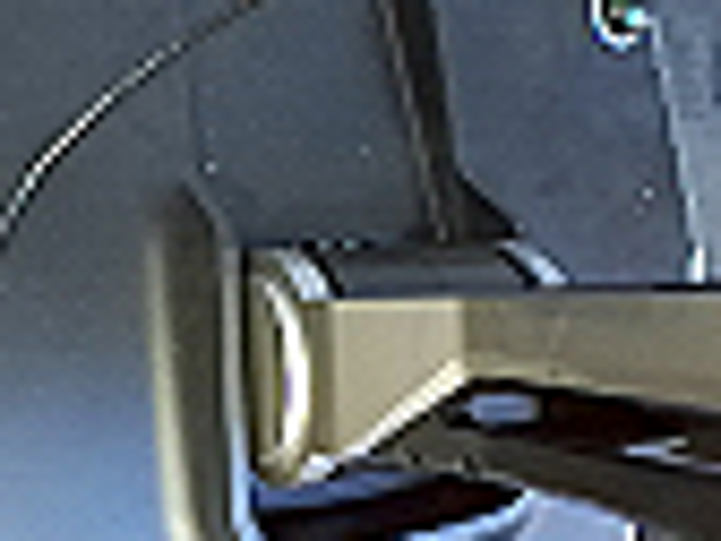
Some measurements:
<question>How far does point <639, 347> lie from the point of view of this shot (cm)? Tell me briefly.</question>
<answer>Point <639, 347> has a depth from the camera of 23.9 cm.</answer>
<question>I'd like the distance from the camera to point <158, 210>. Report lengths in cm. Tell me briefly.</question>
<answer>From where the picture was taken, point <158, 210> is about 43.3 cm away.</answer>
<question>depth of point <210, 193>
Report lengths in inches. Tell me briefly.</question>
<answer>The z-distance from the camera to point <210, 193> is 18.1 in.</answer>
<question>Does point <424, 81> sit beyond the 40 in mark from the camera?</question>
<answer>no</answer>
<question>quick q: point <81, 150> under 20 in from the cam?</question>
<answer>yes</answer>
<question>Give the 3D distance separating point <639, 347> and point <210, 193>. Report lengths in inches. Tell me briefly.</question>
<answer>The straight-line distance between point <639, 347> and point <210, 193> is 11.4 in.</answer>
